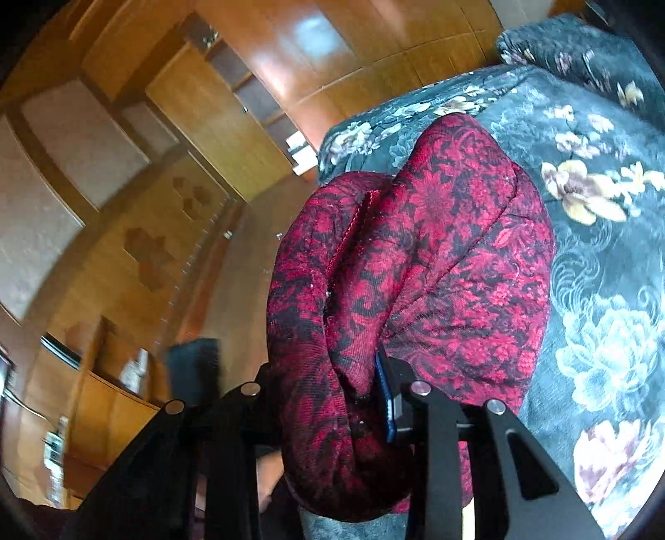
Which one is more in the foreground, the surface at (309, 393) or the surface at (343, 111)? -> The surface at (309, 393)
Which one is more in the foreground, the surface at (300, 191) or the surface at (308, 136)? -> The surface at (308, 136)
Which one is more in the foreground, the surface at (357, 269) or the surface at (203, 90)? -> The surface at (357, 269)
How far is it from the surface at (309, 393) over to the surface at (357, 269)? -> About 0.06 metres
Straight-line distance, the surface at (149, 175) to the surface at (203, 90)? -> About 1.06 metres
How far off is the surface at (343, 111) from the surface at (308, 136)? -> About 0.36 metres
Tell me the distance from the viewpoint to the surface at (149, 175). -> About 1.67 metres
